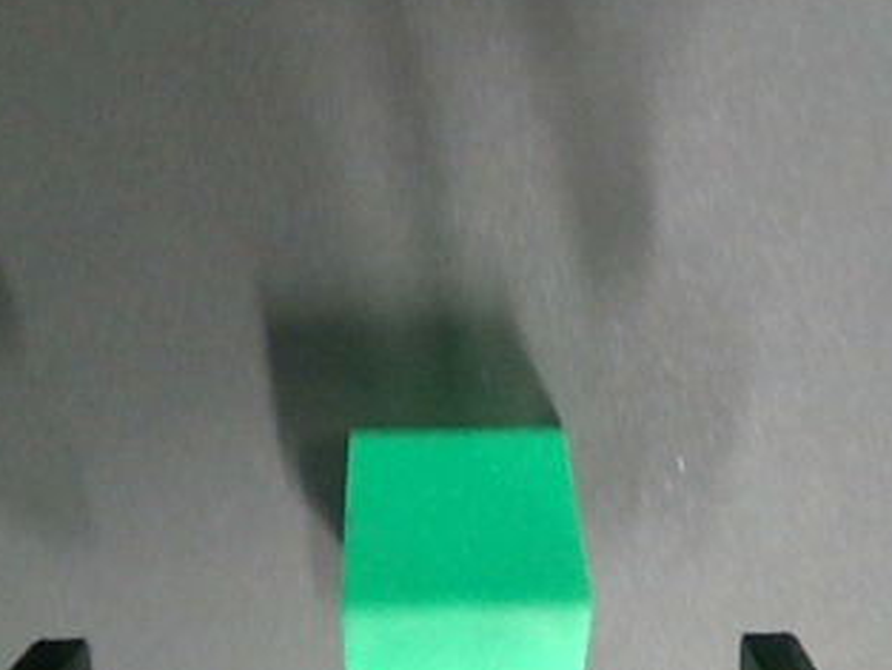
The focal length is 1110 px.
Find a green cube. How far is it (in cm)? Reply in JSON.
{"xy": [465, 571], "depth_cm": 15.5}
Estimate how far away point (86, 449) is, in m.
0.174
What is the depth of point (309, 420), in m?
0.173
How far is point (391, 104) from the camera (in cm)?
14.1
